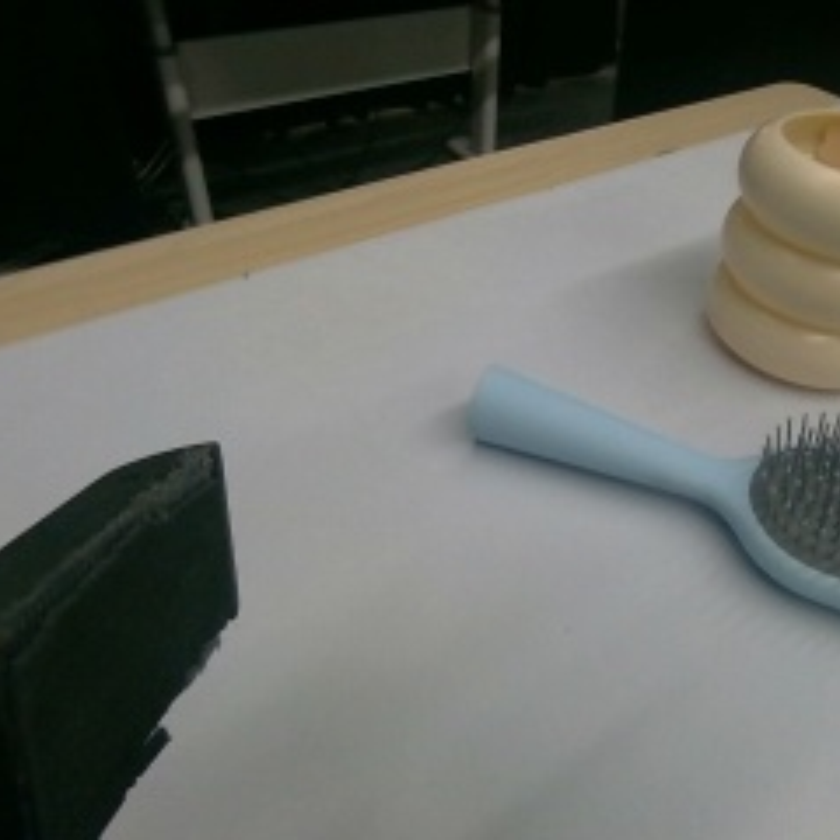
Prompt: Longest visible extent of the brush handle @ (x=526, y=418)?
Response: Best guess, 10.0 cm.

